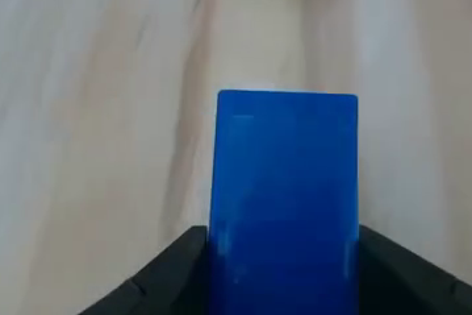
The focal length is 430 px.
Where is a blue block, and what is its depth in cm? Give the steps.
Location: (283, 210)
Opposite edges: (211, 221), (358, 228)
Apparent size = √((358 − 211)² + (228 − 221)²) = 147 px
True size ≈ 3.2 cm
Depth = focal length × true size / apparent size = 430 × 3.2 / 147 = 9.4 cm
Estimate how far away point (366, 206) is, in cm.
13.4
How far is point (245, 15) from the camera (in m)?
0.18
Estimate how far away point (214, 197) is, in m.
0.10
